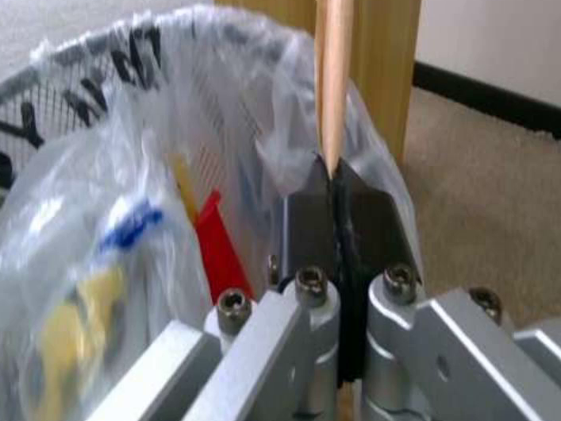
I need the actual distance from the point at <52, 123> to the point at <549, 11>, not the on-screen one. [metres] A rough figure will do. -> 0.75
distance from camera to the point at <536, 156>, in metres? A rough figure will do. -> 0.70
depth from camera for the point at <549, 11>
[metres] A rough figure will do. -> 0.63
